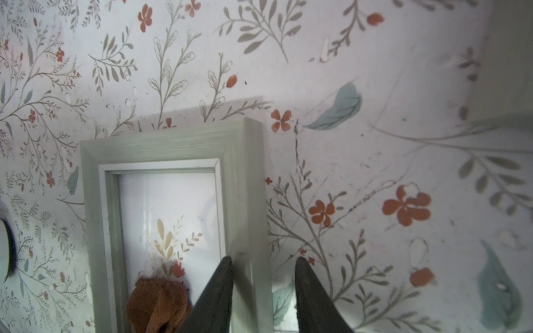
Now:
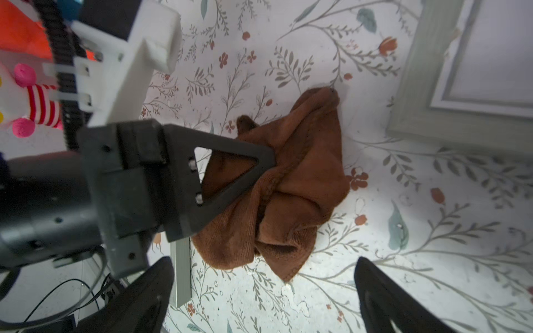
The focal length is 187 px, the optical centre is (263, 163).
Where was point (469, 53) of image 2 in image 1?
out of view
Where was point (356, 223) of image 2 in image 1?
[415, 283]
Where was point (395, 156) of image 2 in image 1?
[485, 159]
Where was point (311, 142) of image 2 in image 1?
moved
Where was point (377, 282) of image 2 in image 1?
on the gripper
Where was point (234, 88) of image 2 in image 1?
[168, 64]
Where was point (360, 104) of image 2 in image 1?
[405, 67]
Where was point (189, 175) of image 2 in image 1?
moved
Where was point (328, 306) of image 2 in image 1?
out of view
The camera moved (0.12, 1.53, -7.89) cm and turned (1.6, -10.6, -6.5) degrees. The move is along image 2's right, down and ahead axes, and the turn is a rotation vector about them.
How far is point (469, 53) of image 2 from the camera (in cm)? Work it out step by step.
Match in image 1: out of view, so can't triangulate
Estimated depth: about 11.3 cm
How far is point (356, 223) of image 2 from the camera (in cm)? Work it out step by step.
Match in image 1: (415, 283)
Lens distortion: small, but non-square pixels can throw off triangulation
Estimated depth: about 14.6 cm
